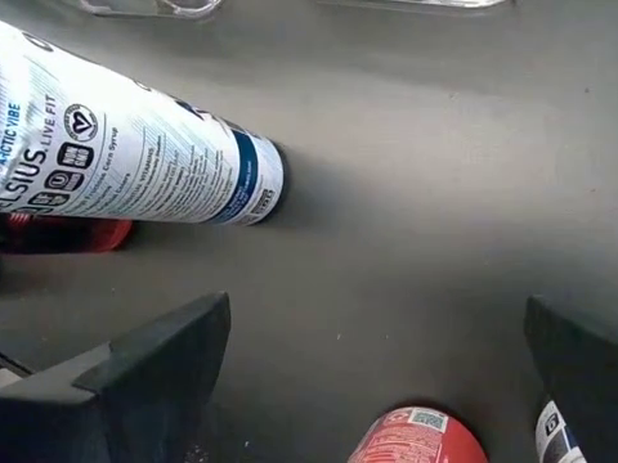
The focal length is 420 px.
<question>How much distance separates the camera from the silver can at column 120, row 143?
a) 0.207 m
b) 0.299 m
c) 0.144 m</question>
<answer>c</answer>
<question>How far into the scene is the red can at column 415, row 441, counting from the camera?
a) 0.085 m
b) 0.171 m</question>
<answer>b</answer>
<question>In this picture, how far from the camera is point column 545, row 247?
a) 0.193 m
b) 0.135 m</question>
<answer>a</answer>
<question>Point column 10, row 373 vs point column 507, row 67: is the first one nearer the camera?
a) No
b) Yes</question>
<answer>a</answer>
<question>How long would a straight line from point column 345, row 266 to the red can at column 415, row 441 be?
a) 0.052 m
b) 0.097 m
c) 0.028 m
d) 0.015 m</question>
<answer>b</answer>
